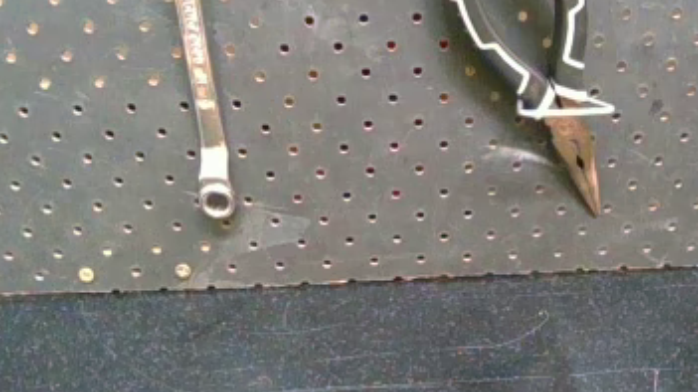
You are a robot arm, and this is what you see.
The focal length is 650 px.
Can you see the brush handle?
no

distance from camera to the wrench? Answer in cm. Digits only.
30.6

the depth at the point at (458, 16)? Answer in cm. Digits only.
30.8

the pliers further from lens than the point at (476, 164)
no

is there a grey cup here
no

